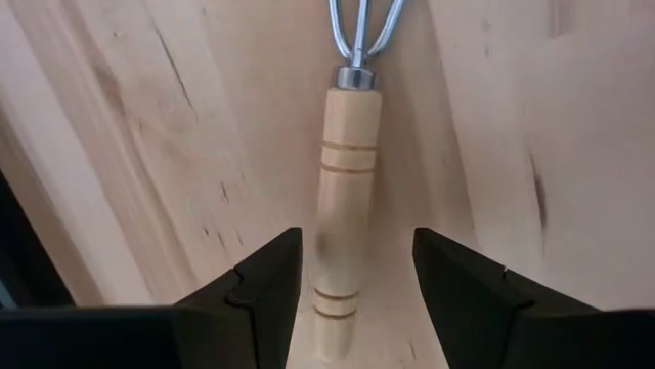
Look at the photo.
[INFO] Aim at the wooden-handled rake at [348, 154] image vertical direction: up
[INFO] TCP lateral offset to the wooden-handled rake at [348, 154] (m): 0.005 to the left
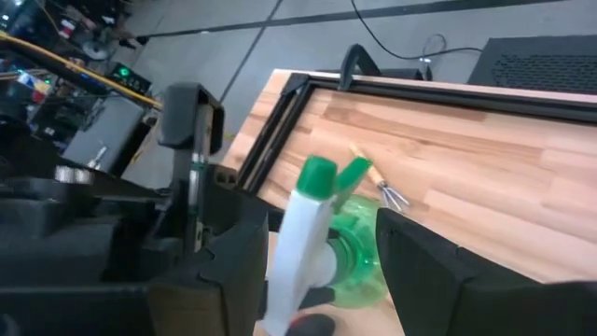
[INFO] TCP lateral offset to the wooden-handled rake at [379, 182] (m): 0.118 to the right
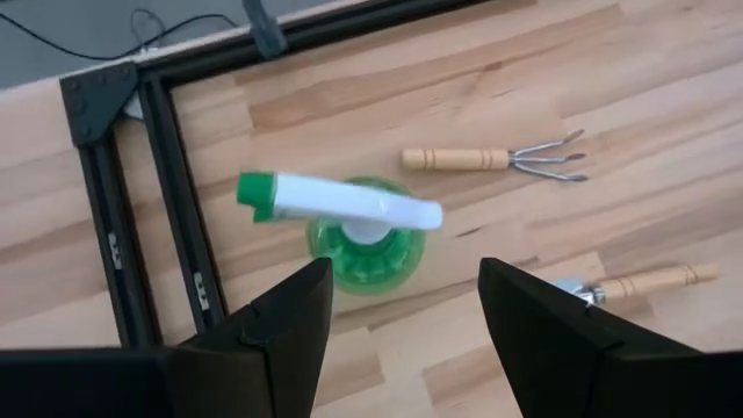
[INFO] TCP lateral offset to the rake at [493, 159] (m): 0.091 to the right
